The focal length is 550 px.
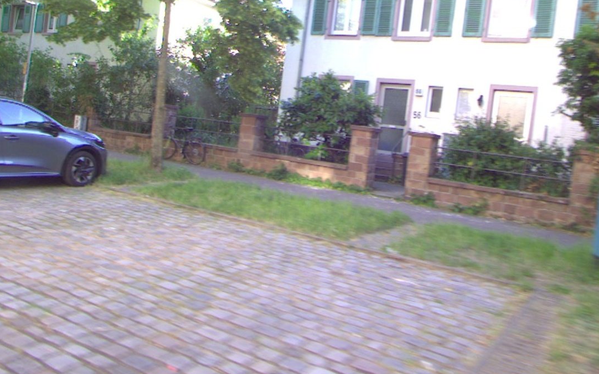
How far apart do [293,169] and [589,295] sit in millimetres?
8806

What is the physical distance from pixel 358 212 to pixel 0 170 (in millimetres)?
5627

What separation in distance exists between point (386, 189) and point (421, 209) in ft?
9.99

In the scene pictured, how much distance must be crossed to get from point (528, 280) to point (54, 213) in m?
6.11

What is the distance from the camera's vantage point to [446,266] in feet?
22.2

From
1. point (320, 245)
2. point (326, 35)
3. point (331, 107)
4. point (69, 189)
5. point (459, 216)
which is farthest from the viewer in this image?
point (326, 35)

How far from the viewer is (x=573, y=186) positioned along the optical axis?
10.6 m

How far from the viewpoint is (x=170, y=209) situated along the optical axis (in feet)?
28.5

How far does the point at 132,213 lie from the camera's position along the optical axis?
8.03m

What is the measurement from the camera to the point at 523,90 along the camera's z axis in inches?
577

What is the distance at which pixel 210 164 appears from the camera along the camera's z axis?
49.9 ft

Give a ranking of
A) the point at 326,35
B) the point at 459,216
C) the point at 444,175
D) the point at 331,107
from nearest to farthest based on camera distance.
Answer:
the point at 459,216, the point at 444,175, the point at 331,107, the point at 326,35

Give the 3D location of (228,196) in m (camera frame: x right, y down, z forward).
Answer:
(-1.25, 0.16, 9.80)

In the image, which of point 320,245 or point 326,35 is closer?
point 320,245

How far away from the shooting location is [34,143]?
8924mm

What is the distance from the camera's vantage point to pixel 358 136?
509 inches

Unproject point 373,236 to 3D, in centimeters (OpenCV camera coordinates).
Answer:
(109, 69, 802)

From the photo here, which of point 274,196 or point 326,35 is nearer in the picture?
point 274,196

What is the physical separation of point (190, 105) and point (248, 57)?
5865 millimetres

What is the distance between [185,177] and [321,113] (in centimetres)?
393

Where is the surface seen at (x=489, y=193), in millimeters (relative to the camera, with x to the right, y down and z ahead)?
(3942, 119, 11288)

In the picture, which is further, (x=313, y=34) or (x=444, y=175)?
(x=313, y=34)

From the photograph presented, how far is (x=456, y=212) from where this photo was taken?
11364mm
